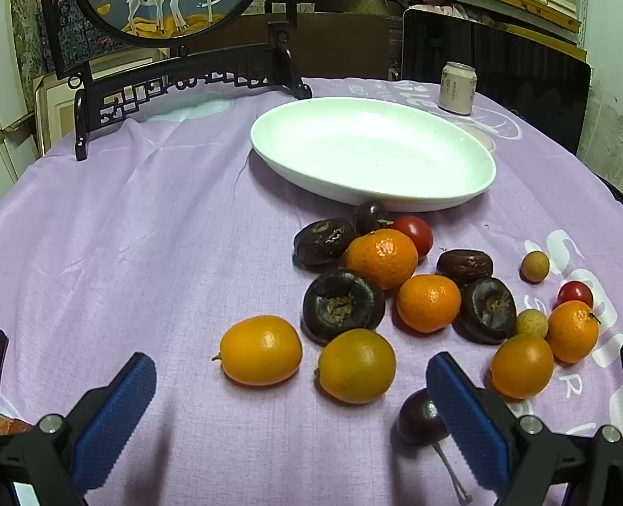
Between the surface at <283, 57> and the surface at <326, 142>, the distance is 26.3 centimeters.
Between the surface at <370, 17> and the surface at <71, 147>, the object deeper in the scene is the surface at <370, 17>.
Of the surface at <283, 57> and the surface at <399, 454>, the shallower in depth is the surface at <399, 454>.
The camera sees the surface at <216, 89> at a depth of 54.3 centimeters.
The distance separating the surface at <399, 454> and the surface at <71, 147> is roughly 58.2 centimeters.
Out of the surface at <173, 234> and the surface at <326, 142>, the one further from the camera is the surface at <326, 142>.
